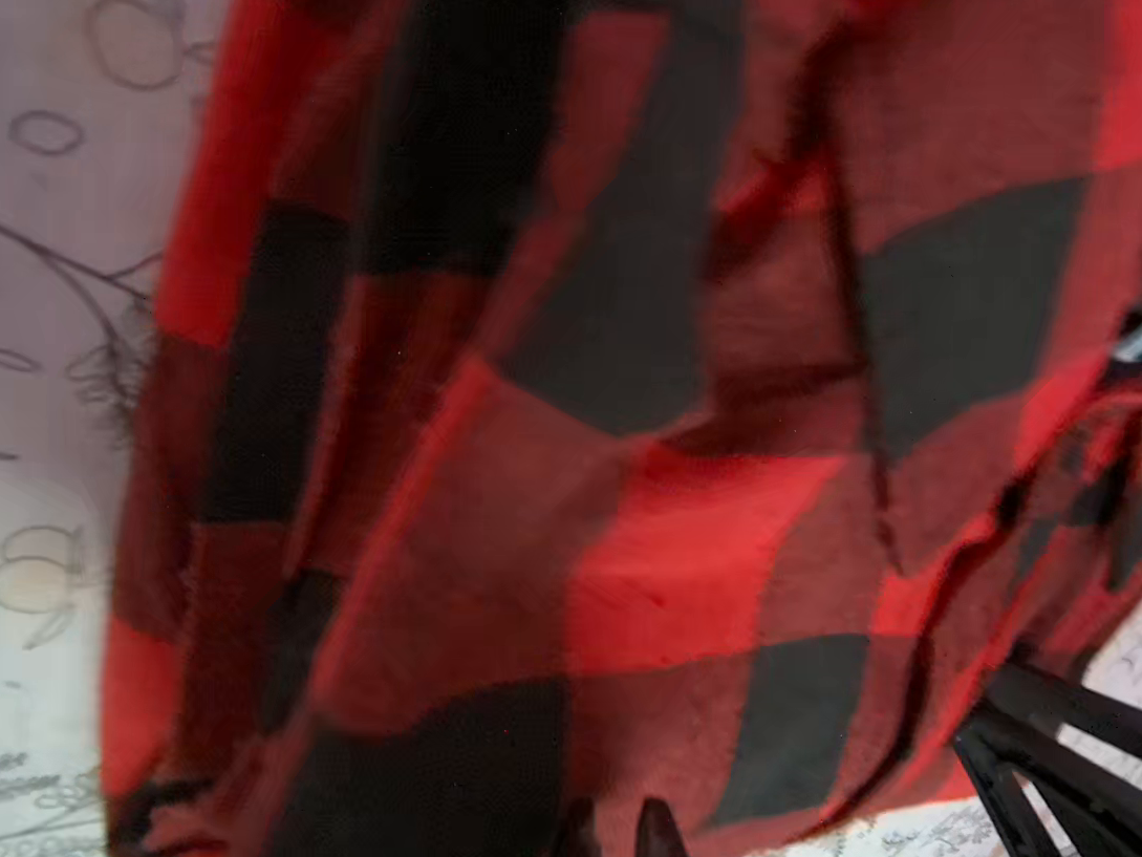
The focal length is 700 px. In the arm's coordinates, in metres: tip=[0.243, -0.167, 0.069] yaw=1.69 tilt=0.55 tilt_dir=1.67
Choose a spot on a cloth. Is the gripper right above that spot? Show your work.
Cloth: pixel (850, 64)
Going straight down, the gripper lands at: (588, 785)
Error right in the picture ≈ 0.033 m
Error up in the picture ≈ 0.087 m
Picture right, in the arm's axes = (cos(yaw), sin(yaw)) = (cos(1.69), sin(1.69)) = (-0.119, 0.993)
Picture up, in the arm's axes = (-sin(yaw), cos(yaw)) = (-0.993, -0.119)
Move = error right × picture right + error up × picture up = 0.033 × (-0.119, 0.993) + 0.087 × (-0.993, -0.119) = (-0.090, 0.022) m
Target = tip + move = (0.243, -0.167) + (-0.090, 0.022) = (0.153, -0.145) m
Distance to move = √((-0.090)² + 0.022²) = 0.093 m
Lined up (within 0.02 m)? 0.093 ≥ 0.02, so no
